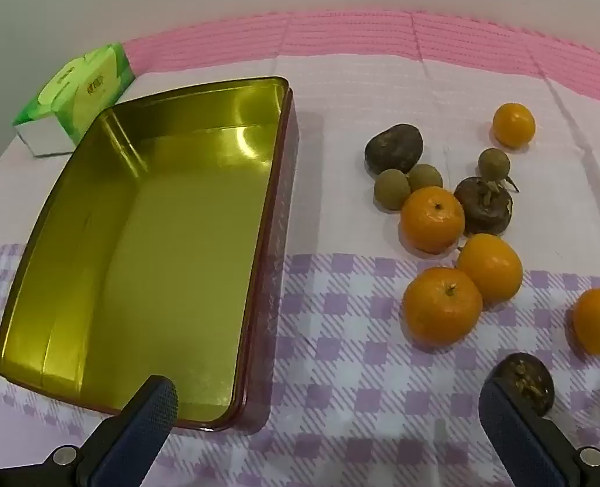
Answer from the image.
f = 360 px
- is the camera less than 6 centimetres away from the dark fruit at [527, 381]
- no
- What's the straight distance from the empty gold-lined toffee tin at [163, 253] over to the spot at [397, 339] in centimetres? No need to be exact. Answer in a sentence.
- The distance of the empty gold-lined toffee tin at [163, 253] from the spot at [397, 339] is about 17 centimetres.
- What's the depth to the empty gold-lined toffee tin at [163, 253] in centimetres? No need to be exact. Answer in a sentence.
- The estimated depth of the empty gold-lined toffee tin at [163, 253] from the camera is 24 centimetres.
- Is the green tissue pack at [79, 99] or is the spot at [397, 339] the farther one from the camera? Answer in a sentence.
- Comparing the green tissue pack at [79, 99] with the spot at [397, 339], the object at greater depth is the green tissue pack at [79, 99].
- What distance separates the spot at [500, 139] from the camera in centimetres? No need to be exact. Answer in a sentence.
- The estimated depth of the spot at [500, 139] from the camera is 25 centimetres.
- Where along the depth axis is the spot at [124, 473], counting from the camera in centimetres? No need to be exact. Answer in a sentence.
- The spot at [124, 473] has a depth from the camera of 6 centimetres.
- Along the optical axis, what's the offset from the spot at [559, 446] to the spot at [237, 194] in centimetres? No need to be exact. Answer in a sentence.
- Taking the spot at [559, 446] as the reference, the spot at [237, 194] is farther away by 20 centimetres.
